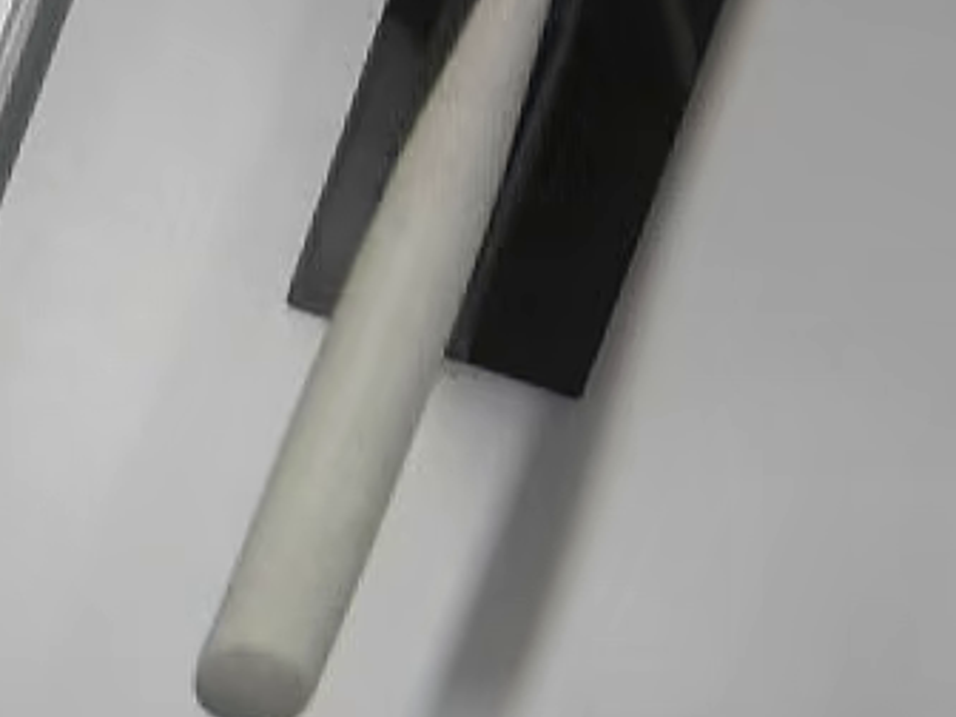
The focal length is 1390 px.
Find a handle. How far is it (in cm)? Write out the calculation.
Position in the image: (374, 371)
Edge pixels: (338, 314), (441, 353)
Apparent size = sqrt((441 - 338)**2 + (353 - 314)**2) = 110 px
Real size ~ 1.8 cm
Depth = focal length * real size / apparent size = 1390 * 1.8 / 110 = 22.7 cm
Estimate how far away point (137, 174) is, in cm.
36.2
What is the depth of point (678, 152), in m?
0.350
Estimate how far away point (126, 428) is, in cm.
36.3
